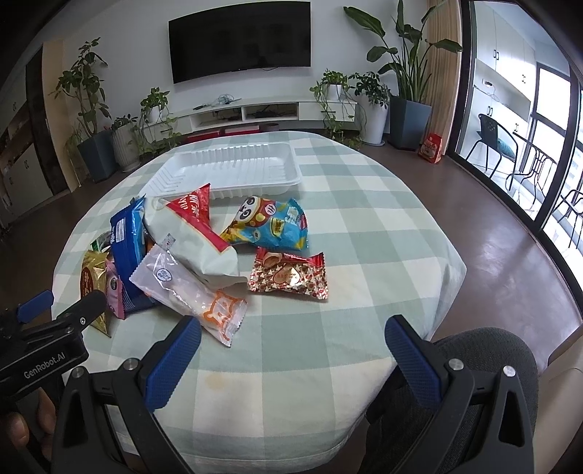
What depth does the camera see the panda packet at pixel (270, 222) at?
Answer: From the lens, the panda packet at pixel (270, 222) is about 9.0 inches away.
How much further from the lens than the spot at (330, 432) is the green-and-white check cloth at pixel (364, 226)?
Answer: The range offset of the green-and-white check cloth at pixel (364, 226) beyond the spot at (330, 432) is 6.3 inches.
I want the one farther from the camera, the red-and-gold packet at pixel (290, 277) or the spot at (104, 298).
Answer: Between the red-and-gold packet at pixel (290, 277) and the spot at (104, 298), the greater distance from the camera belongs to the red-and-gold packet at pixel (290, 277).
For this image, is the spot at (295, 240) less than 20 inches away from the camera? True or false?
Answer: true
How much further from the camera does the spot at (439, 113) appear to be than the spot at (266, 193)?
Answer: Subtracting the depth of the spot at (266, 193) from that of the spot at (439, 113) gives 51.1 inches.
